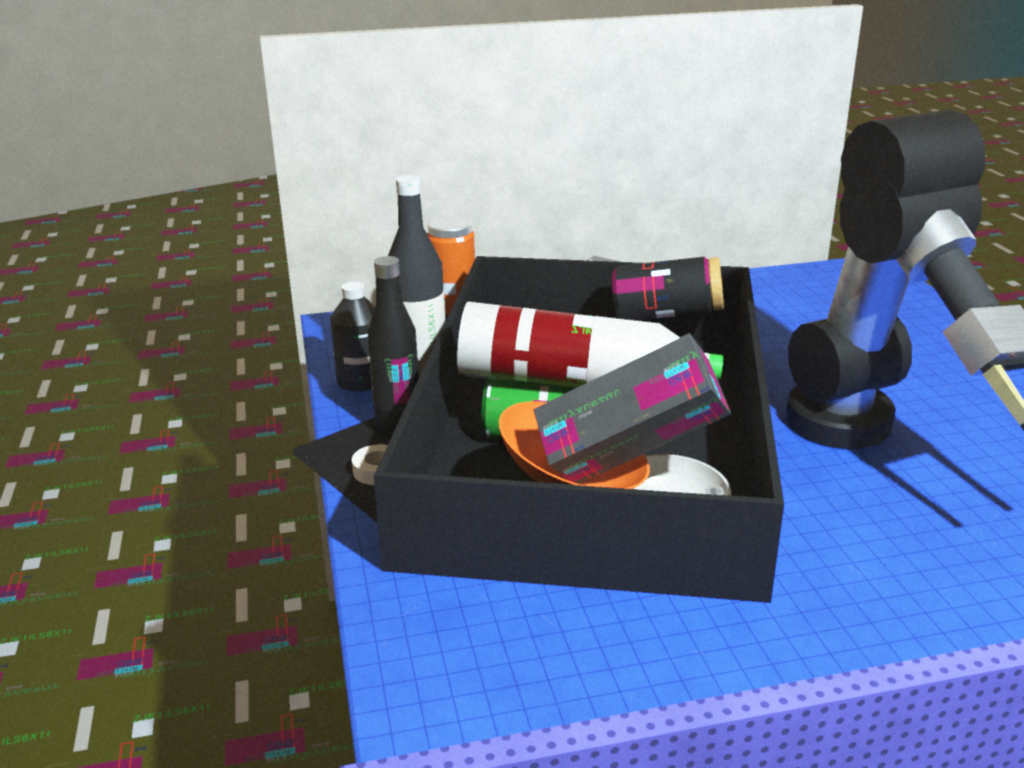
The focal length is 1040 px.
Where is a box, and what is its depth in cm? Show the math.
Pixel: (631, 410)
Edges: (545, 449), (713, 372)
Span in the image = sqrt((713 - 545)^2 + (449 - 372)^2) = 185 px
True span: about 19.1 cm
Distance from the camera = focal length * true span / span in the image = 1040 * 19.1 / 185 = 107.4 cm
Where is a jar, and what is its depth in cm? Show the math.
Pixel: (667, 288)
Edges: (613, 294), (721, 283)
Span in the image = sqrt((721 - 613)^2 + (294 - 283)^2) = 109 px
True span: about 14.7 cm
Distance from the camera = focal length * true span / span in the image = 1040 * 14.7 / 109 = 140.3 cm
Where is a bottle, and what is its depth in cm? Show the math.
Pixel: (391, 348)
Edges: (369, 348), (416, 345)
Span in the image = sqrt((416 - 369)^2 + (348 - 345)^2) = 47 px
True span: about 5.7 cm
Distance from the camera = focal length * true span / span in the image = 1040 * 5.7 / 47 = 126.1 cm
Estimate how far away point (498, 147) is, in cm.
183.2
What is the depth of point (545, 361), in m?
1.227
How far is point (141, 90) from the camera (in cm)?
443.3
